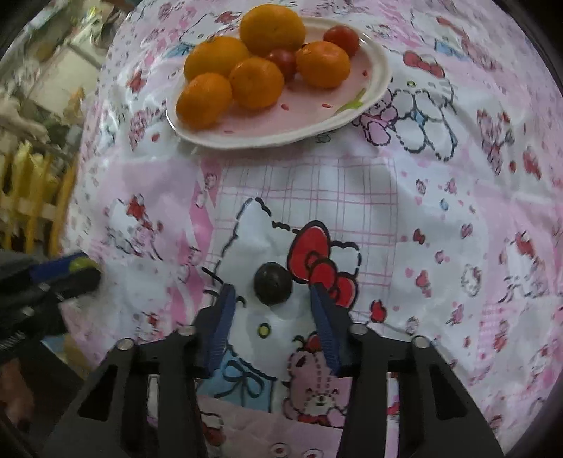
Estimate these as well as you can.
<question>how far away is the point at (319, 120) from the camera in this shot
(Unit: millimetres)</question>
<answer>135</answer>
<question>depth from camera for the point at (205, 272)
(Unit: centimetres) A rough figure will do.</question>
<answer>14</answer>
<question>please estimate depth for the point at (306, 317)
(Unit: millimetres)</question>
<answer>119</answer>
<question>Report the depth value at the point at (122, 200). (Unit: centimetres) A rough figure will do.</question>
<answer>17</answer>
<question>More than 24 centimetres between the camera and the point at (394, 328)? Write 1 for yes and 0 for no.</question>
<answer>0</answer>
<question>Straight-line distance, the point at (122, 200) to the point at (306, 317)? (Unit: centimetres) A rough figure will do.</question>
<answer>19</answer>
